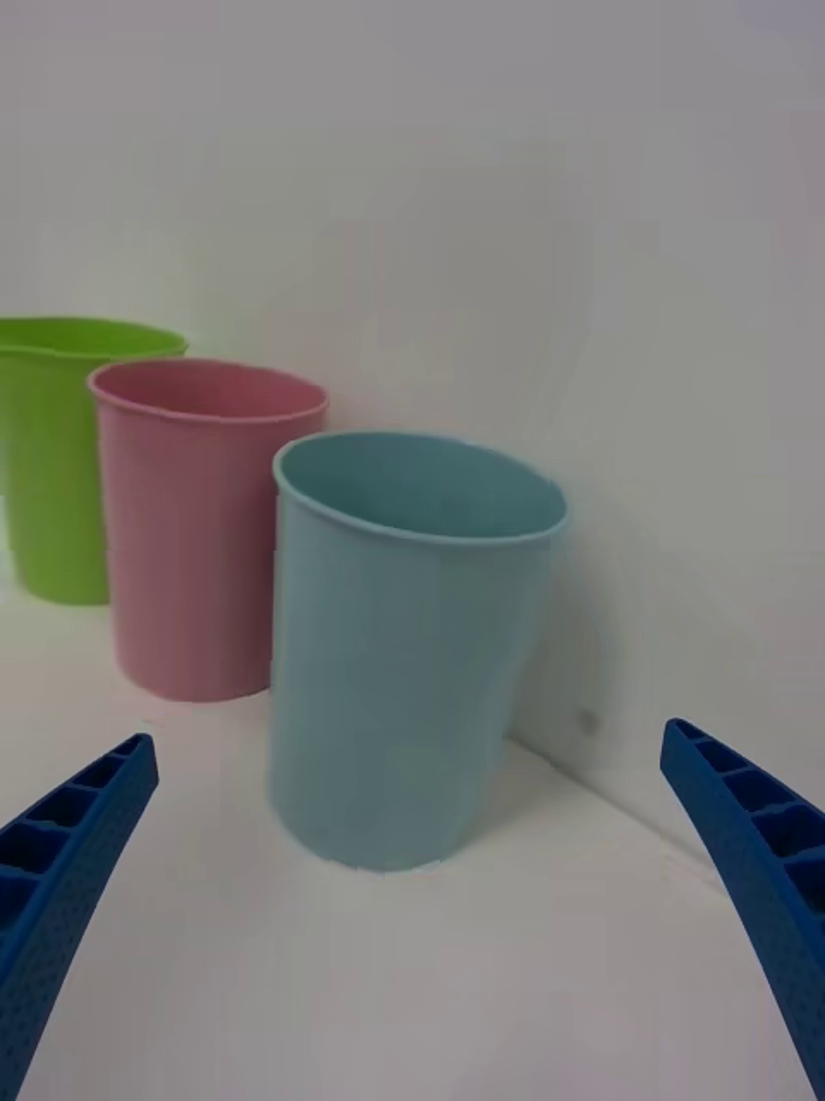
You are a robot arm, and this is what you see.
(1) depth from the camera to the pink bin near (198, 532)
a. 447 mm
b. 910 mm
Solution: a
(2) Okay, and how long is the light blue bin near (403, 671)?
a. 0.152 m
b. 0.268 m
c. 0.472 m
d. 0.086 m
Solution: b
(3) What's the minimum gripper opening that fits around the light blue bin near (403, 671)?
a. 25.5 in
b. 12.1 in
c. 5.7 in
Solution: c
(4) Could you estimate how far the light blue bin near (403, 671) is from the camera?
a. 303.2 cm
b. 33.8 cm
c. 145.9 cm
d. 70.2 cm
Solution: b
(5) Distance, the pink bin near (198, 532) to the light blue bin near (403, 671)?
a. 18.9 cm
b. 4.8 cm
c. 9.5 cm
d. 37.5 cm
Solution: a
